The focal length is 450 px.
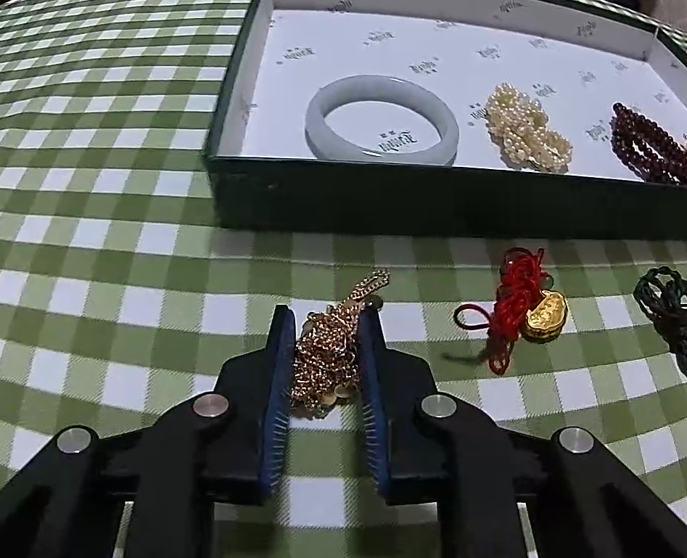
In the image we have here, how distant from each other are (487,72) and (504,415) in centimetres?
20.5

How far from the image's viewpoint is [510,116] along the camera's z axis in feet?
0.627

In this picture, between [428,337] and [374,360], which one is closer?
[374,360]

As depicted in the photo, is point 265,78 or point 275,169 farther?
point 265,78

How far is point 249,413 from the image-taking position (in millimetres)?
78

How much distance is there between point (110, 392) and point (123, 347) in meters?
0.016

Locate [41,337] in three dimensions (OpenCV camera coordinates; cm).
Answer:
(-10.2, 2.4, 12.8)

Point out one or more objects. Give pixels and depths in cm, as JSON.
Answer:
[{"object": "green tray", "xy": [472, 207], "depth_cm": 15.3}, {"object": "checked cloth", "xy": [37, 178], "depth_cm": 16.6}]

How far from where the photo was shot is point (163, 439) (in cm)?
6.8

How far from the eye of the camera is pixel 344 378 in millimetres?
127

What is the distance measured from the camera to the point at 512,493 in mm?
59

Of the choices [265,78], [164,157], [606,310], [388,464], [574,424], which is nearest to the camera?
[388,464]

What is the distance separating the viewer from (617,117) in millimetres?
215

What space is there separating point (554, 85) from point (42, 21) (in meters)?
0.398

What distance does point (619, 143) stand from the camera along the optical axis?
0.208m

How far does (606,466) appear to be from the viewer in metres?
0.060

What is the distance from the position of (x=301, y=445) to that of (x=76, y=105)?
0.206m

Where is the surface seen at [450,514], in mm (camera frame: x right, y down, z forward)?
(15, 35, 58)
